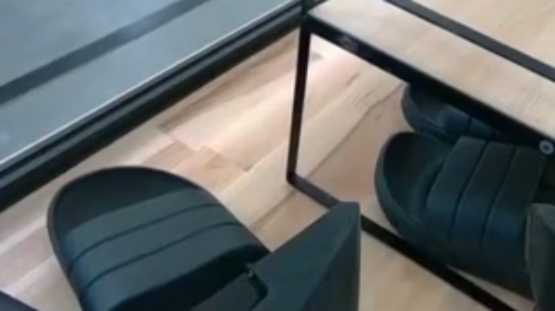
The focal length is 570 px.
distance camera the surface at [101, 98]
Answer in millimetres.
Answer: Around 1825 mm.
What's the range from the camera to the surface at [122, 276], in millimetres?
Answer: Around 325 mm.
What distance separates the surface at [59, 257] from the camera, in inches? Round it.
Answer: Around 15 in.
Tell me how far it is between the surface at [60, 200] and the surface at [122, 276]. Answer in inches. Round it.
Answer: Around 4 in.
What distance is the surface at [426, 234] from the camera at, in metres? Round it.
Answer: Around 0.39 m.
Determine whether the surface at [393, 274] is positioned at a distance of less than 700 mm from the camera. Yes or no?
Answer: Yes.
